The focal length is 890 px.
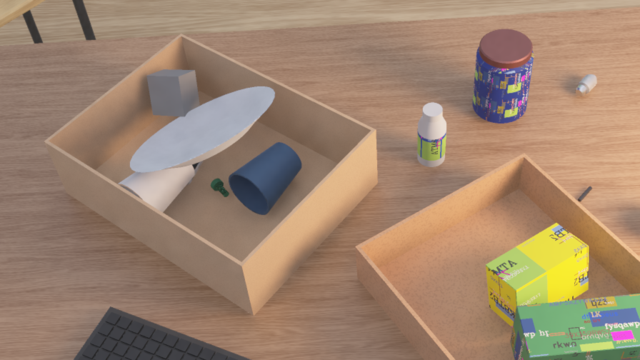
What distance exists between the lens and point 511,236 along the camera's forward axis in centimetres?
130.2

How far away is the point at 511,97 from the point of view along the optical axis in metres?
1.406

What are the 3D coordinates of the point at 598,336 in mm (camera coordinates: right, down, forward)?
(341, 191, 1084)

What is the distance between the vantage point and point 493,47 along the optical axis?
1379 millimetres

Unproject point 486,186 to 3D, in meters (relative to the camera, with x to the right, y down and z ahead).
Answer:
(0.245, 0.009, 1.301)

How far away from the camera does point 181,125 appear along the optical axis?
1.414 meters

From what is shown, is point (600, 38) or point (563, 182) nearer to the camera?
point (563, 182)

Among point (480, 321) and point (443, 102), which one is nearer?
point (480, 321)

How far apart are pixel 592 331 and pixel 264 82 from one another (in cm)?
62.7

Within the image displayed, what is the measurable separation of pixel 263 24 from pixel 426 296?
1.856 m

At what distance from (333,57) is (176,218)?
0.435 metres

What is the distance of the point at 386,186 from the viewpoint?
138.6cm

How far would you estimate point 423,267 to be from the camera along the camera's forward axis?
1277 millimetres

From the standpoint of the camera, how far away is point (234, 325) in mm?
1239

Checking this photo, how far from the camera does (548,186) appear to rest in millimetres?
1285

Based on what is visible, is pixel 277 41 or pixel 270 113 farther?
pixel 277 41

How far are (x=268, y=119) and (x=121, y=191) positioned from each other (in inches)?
12.21

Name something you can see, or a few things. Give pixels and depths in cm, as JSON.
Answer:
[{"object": "block", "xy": [173, 92], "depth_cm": 141.9}, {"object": "jar", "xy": [502, 76], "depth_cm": 137.2}, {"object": "bolt", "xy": [219, 187], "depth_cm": 138.7}, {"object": "cup", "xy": [266, 177], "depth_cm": 131.6}]
